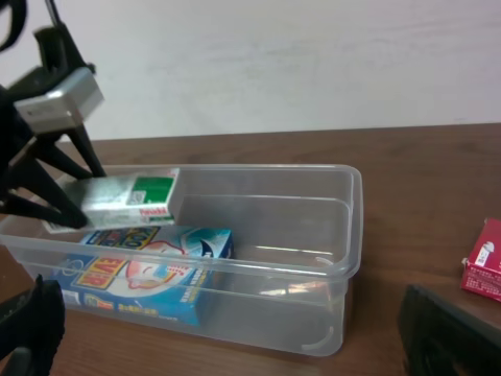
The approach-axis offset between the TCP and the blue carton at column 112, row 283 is 0.17 m.
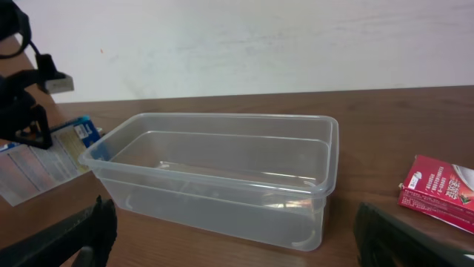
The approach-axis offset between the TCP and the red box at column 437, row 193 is 0.13 m.
